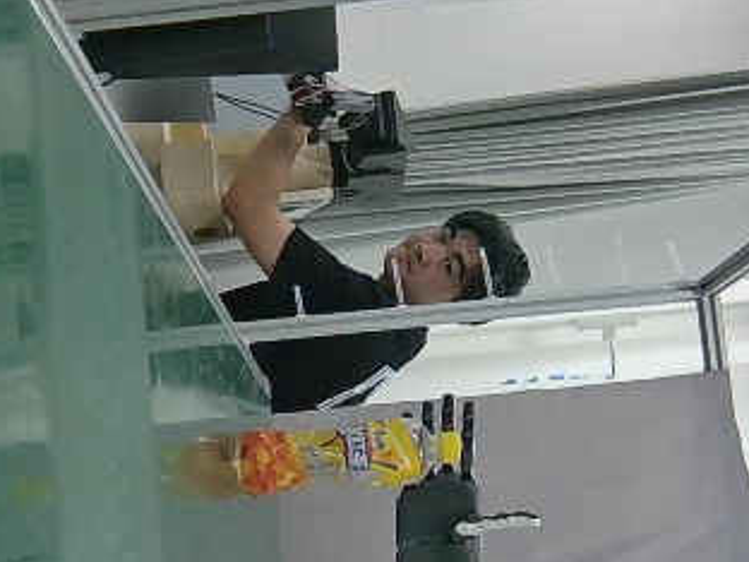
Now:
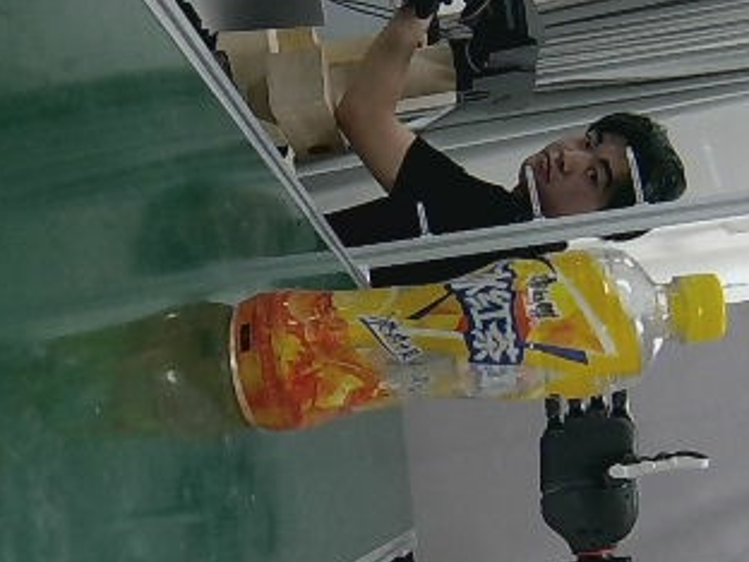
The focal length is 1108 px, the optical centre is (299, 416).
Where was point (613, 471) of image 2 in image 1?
[459, 529]
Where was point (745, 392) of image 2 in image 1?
[577, 467]
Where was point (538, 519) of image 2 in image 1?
out of view
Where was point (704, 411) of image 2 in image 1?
[542, 483]
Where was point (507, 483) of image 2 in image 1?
[367, 543]
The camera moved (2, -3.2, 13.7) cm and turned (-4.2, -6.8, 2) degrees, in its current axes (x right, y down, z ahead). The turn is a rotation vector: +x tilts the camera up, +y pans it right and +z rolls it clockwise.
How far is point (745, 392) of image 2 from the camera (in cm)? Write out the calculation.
Match in image 1: (577, 467)
Lens distortion: small
Without the rotation = (577, 467) rotated by (4.2, 6.8, -2) degrees = (722, 374)
Shift in x = 722 - 745 = -23 px
Pixels from centre = 722 - 299 = 423 px
Depth = (focal length × move right - pixels from centre × move ahead) / shift = (1108 × 2 - 423 × 13.7) / (-23) = (2216 - 5795.1) / (-23) = -3579.1 / (-23) = 155.6 cm
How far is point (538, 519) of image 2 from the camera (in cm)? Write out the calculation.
Match in image 1: out of view, so can't triangulate
Depth ≈ 160.2 cm
